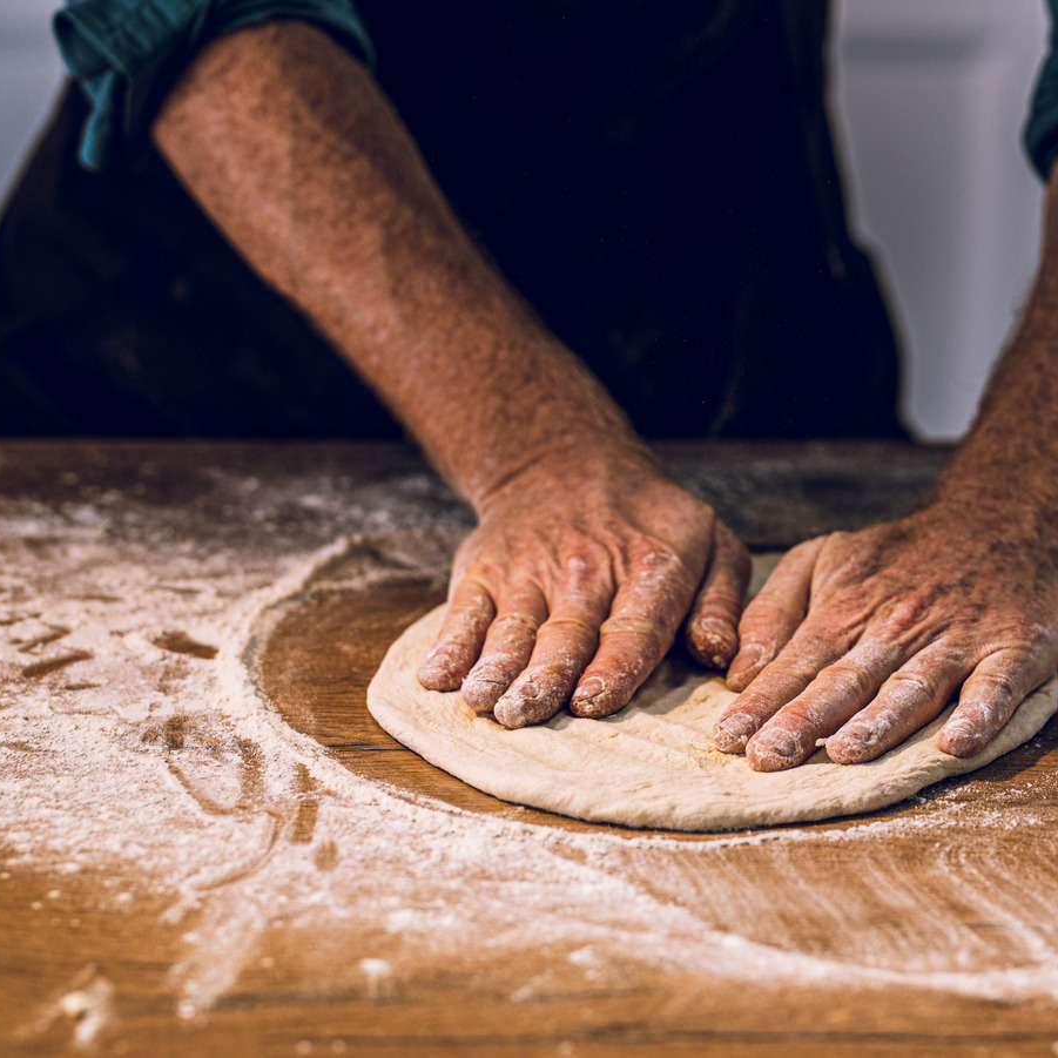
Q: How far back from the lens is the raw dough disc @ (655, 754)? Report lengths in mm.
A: 641 millimeters
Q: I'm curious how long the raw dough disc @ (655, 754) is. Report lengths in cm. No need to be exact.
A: 24 centimeters
